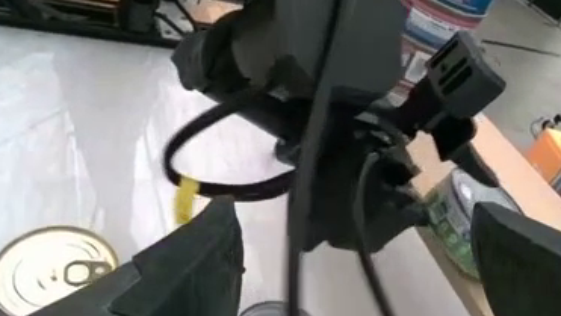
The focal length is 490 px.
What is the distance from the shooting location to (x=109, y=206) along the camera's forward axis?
1.621 ft

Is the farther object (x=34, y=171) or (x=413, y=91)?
(x=34, y=171)

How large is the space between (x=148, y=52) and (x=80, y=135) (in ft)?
0.713

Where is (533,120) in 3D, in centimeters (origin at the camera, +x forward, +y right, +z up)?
(321.2, 174.8, 26.0)

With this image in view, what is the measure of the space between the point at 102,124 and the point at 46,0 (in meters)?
0.270

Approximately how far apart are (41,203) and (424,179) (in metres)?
0.355

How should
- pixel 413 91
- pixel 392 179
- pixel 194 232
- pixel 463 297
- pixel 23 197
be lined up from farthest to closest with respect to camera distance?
pixel 23 197 → pixel 463 297 → pixel 413 91 → pixel 392 179 → pixel 194 232

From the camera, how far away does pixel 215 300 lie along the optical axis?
3.47 inches

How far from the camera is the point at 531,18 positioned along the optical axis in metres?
5.278

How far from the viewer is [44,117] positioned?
1.837 ft

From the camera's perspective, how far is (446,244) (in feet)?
1.187

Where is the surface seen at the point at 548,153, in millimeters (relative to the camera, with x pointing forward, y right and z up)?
(2520, 1454, 23)

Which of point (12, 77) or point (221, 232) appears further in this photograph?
point (12, 77)

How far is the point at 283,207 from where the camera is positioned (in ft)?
1.855

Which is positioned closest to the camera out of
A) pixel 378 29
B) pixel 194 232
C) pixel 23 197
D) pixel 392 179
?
pixel 194 232

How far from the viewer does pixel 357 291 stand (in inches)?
19.97

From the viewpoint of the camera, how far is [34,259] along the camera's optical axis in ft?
1.234

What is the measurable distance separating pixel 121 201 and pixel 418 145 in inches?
11.83

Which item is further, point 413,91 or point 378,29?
point 413,91

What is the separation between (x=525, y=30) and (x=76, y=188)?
5332 mm

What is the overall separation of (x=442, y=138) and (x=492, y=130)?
294 millimetres

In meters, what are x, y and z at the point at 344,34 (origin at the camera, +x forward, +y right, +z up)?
(0.200, 0.027, 0.052)

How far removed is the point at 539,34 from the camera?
488.8 centimetres
